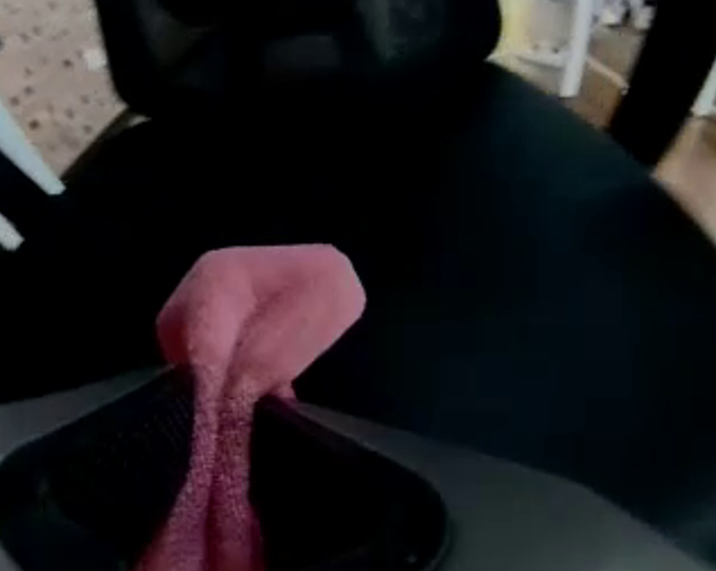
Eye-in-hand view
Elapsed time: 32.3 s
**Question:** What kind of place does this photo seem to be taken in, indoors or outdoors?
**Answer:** Indoors

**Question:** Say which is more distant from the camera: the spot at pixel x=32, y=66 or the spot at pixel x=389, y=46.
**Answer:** The spot at pixel x=32, y=66.

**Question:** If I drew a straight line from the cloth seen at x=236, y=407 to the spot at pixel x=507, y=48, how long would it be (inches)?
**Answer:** Approx. 75.4 inches.

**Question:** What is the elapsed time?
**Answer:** 32.3 s

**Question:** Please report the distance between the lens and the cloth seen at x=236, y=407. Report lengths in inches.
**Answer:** Approx. 4.0 inches.

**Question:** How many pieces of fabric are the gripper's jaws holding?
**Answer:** The jaws are holding one piece of fabric.

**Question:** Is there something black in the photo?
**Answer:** Yes, there is something black in the photo.

